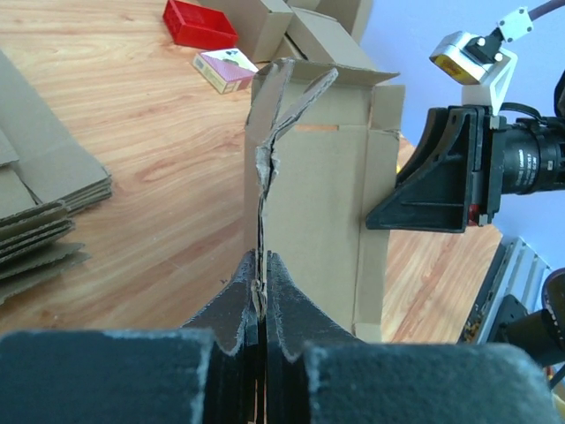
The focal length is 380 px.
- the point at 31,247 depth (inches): 8.9
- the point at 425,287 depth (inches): 19.9
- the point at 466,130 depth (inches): 11.7
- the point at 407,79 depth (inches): 30.6
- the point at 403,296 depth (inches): 18.6
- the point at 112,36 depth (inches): 19.2
